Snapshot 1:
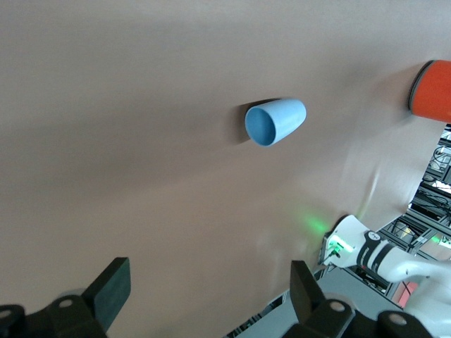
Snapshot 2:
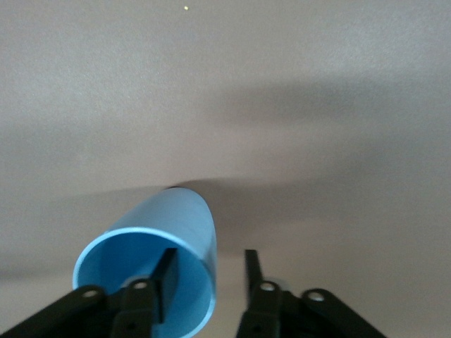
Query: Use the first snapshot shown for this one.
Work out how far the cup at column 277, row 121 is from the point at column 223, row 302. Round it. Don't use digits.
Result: Fifty-four centimetres
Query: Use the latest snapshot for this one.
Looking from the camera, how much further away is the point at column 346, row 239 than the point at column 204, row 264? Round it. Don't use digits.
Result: Twelve centimetres
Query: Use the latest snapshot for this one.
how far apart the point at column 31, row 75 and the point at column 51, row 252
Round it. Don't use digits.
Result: Sixteen centimetres
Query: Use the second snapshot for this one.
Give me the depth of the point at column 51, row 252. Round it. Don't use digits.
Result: Twenty-six centimetres
